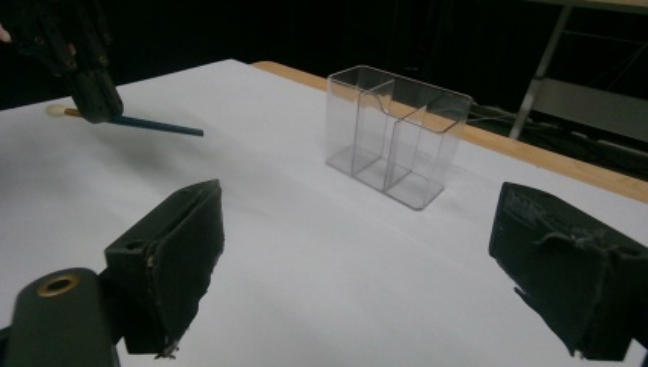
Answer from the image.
**Question:** Which has the larger depth value, the point at (223, 118) or the point at (54, 190)?
A. the point at (54, 190)
B. the point at (223, 118)
**Answer:** B

**Question:** I'd like the distance from the camera to the point at (133, 147).
A. 15.6 in
B. 8.2 in
**Answer:** A

**Question:** Distance of the point at (309, 285) from the lens?
A. 21.2 in
B. 45.8 in
C. 9.8 in
**Answer:** C

**Question:** Distance, the point at (309, 285) to the point at (223, 118)?
A. 12.0 in
B. 18.2 in
**Answer:** A

**Question:** What's the distance to the point at (43, 167) from the camera position?
A. 9.5 in
B. 30.7 in
C. 14.0 in
D. 20.8 in
**Answer:** C

**Question:** camera to the point at (469, 227) distance pls
A. 23.8 in
B. 91.2 in
C. 46.6 in
D. 12.2 in
**Answer:** D

**Question:** How far away does the point at (152, 54) sit from the point where this was shot?
A. 24.5 in
B. 76.7 in
C. 135.7 in
D. 43.4 in
**Answer:** D

